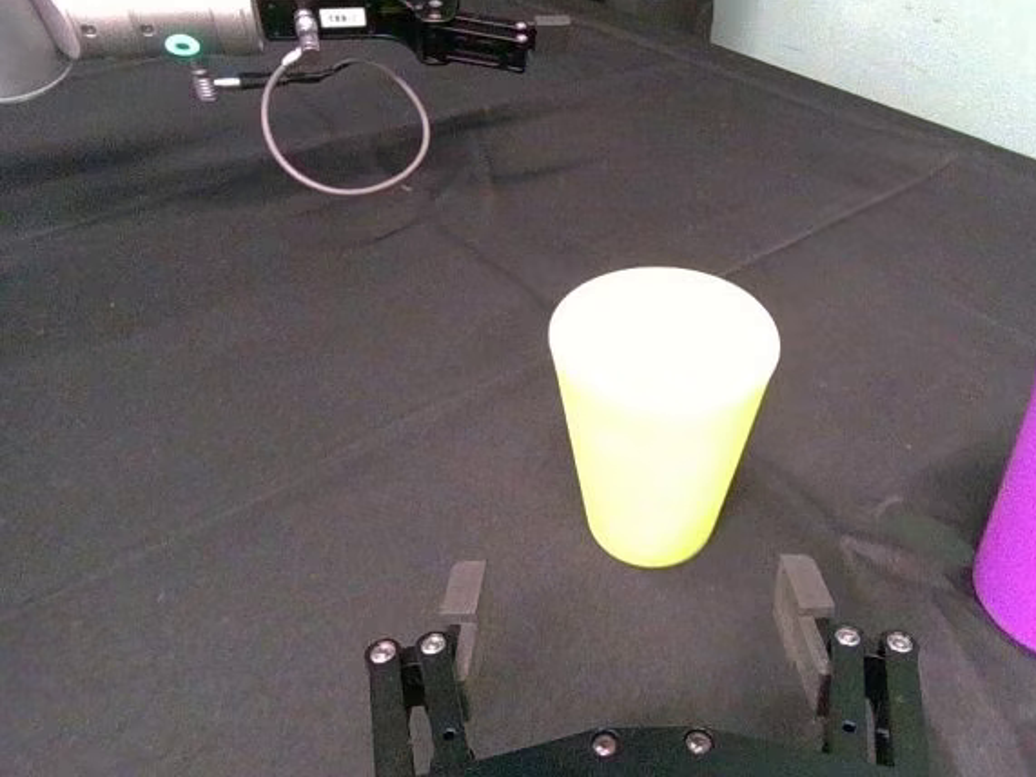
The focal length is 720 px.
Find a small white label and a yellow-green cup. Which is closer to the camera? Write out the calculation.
Small white label: pixel (332, 19), depth ≈ 34.4 cm
Yellow-green cup: pixel (639, 449), depth ≈ 18.6 cm
Comparison: 18.6 < 34.4
Closer: yellow-green cup
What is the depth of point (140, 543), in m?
0.24
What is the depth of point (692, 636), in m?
0.22
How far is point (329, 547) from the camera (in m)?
0.24
